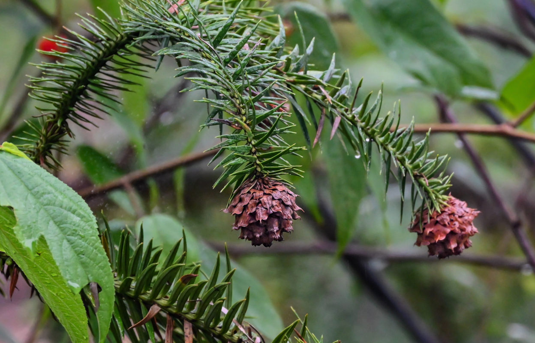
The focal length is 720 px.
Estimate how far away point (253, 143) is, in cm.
29.9
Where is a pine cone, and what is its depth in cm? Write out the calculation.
Location: (263, 211)
Edge pixels: (239, 234), (287, 187)
Span in pixels = √((287 - 239)² + (234 - 187)²) = 67 px
Actual span ≈ 2.7 cm
Depth = focal length × actual span / span in pixels = 720 × 2.7 / 67 = 29.0 cm
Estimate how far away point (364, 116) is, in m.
0.322
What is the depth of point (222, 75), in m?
0.305
